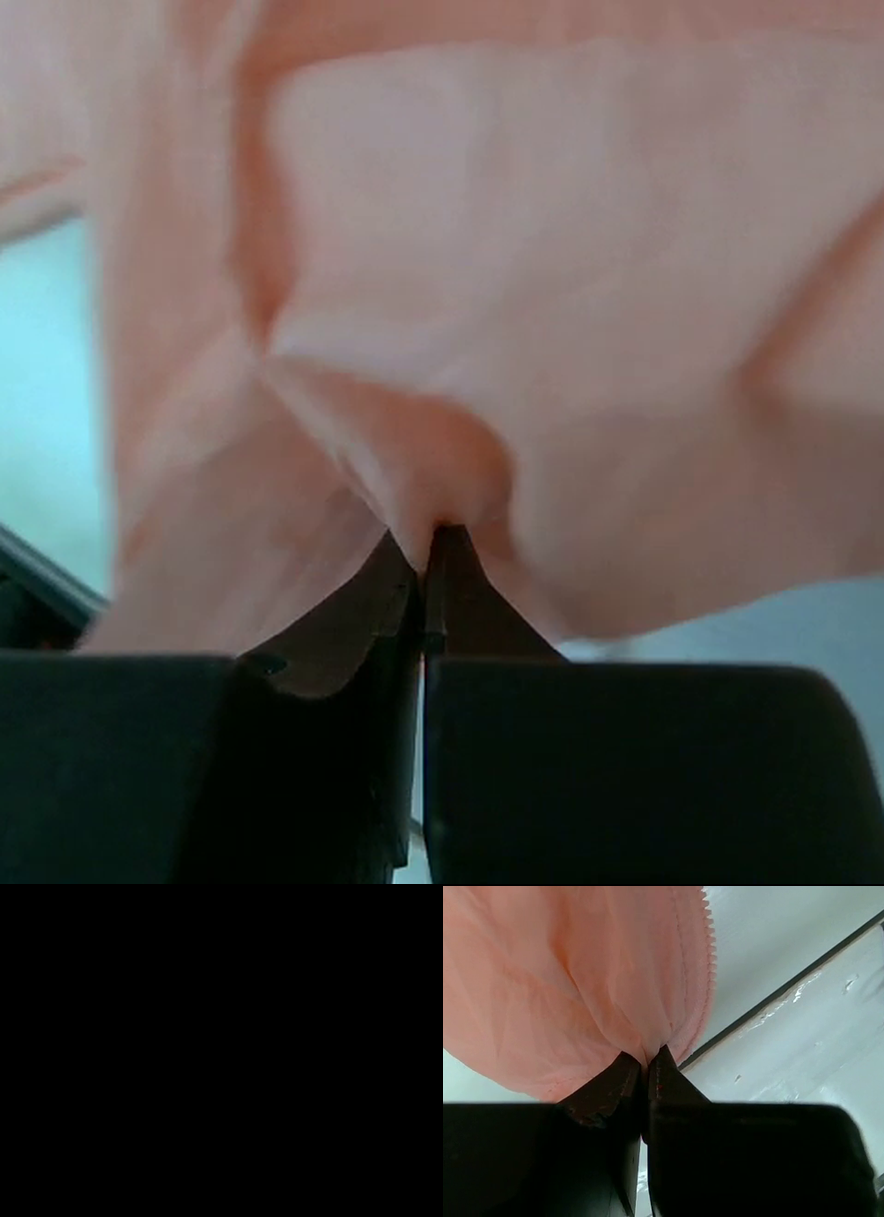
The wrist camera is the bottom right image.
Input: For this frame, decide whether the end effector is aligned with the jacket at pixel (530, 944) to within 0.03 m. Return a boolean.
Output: False
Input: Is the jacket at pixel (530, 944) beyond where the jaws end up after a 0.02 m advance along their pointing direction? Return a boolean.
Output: True
